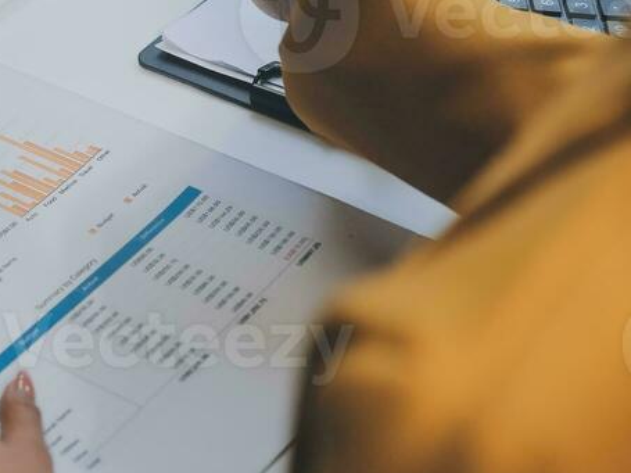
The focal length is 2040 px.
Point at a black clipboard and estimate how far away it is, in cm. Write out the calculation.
Position in the image: (228, 85)
Edge pixels: (140, 53), (308, 129)
Size in the image = sqrt((308 - 140)**2 + (129 - 53)**2) = 184 px
Actual size ~ 8.4 cm
Distance from the camera = focal length * actual size / size in the image = 2040 * 8.4 / 184 = 93.1 cm
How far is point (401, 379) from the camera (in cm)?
67.7
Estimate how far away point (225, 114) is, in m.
0.92
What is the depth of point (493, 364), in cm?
66.7
